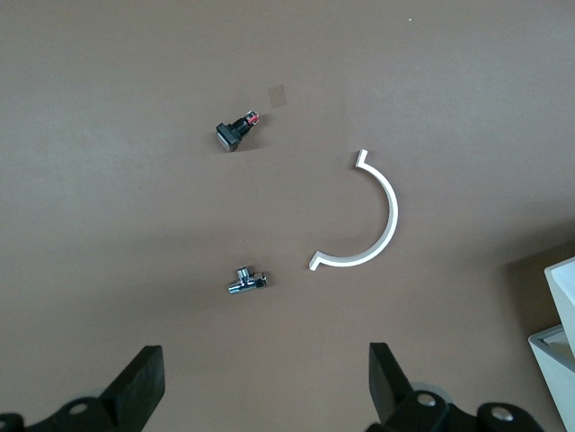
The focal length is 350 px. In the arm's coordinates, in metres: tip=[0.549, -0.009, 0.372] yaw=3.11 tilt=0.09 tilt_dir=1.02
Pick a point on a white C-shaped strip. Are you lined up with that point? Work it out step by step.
White C-shaped strip: at (320, 258)
Where the gripper would land: (294, 220)
Gap right in the picture ≈ 0.039 m
Gap up in the picture ≈ -0.057 m
Picture right, in the arm's axes = (cos(yaw), sin(yaw)) = (cos(3.11), sin(3.11)) = (-1.000, 0.032)
Picture up, in the arm's axes = (-sin(yaw), cos(yaw)) = (-0.032, -1.000)
Move = gap right × picture right + gap up × picture up = 0.039 × (-1.000, 0.032) + (-0.057) × (-0.032, -1.000) = (-0.037, 0.058) m
New position = tip + move = (0.549, -0.009) + (-0.037, 0.058) = (0.512, 0.049) m
Length of the move = √((-0.037)² + 0.058²) = 0.069 m
Lined up (within 0.02 m)? 0.069 ≥ 0.02, so no
